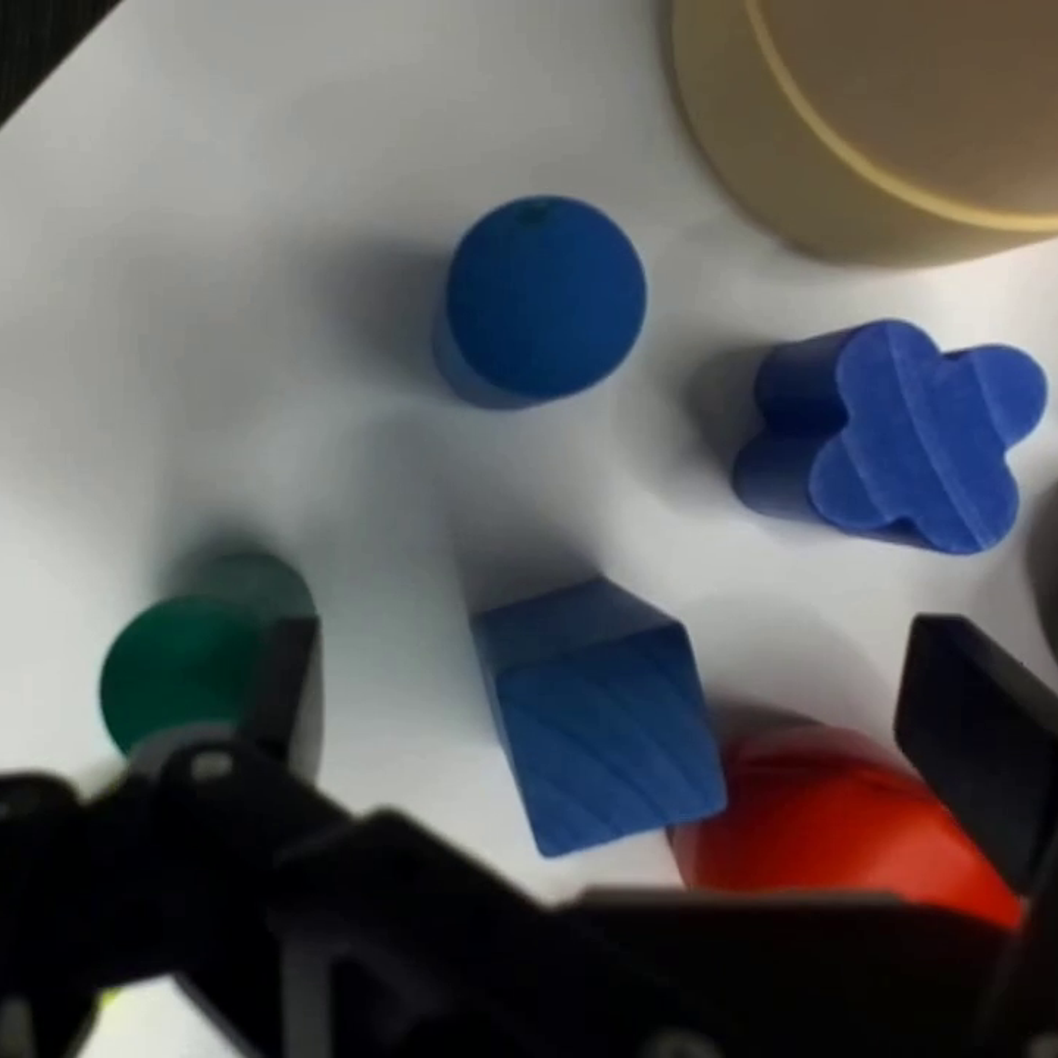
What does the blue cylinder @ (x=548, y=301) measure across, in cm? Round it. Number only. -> 3
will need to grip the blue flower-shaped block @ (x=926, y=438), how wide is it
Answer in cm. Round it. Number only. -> 5
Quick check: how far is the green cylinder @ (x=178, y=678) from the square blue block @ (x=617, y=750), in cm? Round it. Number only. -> 7
